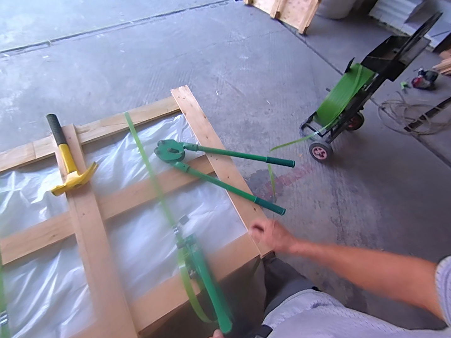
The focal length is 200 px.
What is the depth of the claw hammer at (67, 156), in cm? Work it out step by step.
Edges: (53, 113), (59, 196)
Actual size across the view: about 28.3 cm
Size in the image = sqrt((59 - 53)^2 + (196 - 113)^2) = 83 px
Distance from the camera = focal length * actual size / size in the image = 200 * 28.3 / 83 = 68.2 cm
